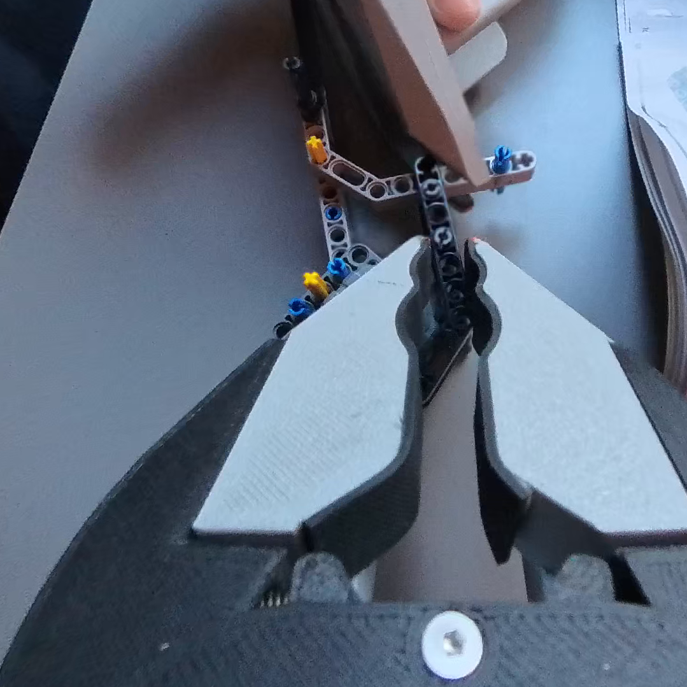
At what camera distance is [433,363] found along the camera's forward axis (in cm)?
15.2

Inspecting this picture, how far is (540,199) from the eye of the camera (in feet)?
0.572

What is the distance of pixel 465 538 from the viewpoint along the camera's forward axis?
0.159 meters

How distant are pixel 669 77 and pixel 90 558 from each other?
22.1 cm

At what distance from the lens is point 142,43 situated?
24.1cm

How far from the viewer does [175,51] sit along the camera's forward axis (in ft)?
0.770

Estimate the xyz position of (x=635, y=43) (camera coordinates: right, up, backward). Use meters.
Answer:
(0.116, 0.120, -0.174)

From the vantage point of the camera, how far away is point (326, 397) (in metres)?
0.087

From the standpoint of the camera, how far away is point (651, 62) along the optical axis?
17.0 cm

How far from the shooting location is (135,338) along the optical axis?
0.678 feet

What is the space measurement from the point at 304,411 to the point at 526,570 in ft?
0.344

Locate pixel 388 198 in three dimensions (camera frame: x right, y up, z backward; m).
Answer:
(0.016, 0.047, -0.160)
